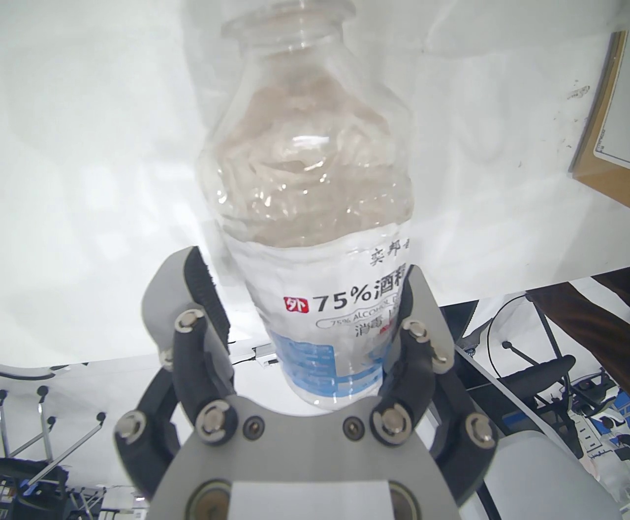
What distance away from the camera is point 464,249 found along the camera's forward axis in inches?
5.93

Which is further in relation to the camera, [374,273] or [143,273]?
[143,273]

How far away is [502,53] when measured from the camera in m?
0.084

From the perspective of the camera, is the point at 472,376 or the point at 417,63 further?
the point at 472,376

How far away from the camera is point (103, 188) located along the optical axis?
0.100m

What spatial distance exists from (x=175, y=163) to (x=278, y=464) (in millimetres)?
110

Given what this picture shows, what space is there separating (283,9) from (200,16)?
0.089 ft

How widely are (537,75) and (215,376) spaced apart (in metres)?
0.176

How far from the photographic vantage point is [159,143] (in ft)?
0.301

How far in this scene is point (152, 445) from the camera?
60 millimetres

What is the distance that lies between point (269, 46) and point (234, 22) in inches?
0.55

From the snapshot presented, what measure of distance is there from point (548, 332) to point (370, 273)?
1992mm

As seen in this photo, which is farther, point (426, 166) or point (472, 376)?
point (472, 376)

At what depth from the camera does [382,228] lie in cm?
6.0

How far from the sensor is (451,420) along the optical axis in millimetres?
67

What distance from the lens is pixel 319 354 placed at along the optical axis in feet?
0.289

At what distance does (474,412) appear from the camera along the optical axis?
6.9 cm

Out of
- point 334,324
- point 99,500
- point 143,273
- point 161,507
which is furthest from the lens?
point 99,500

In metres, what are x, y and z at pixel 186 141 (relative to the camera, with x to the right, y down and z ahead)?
(-0.048, -0.049, 0.093)

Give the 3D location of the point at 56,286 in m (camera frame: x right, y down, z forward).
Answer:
(-0.149, 0.014, 0.131)

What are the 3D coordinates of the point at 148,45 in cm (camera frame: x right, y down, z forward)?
(-5.3, -7.3, 7.2)

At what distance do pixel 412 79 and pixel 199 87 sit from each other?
0.265 ft

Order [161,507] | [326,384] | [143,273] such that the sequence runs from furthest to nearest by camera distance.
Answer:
1. [143,273]
2. [326,384]
3. [161,507]
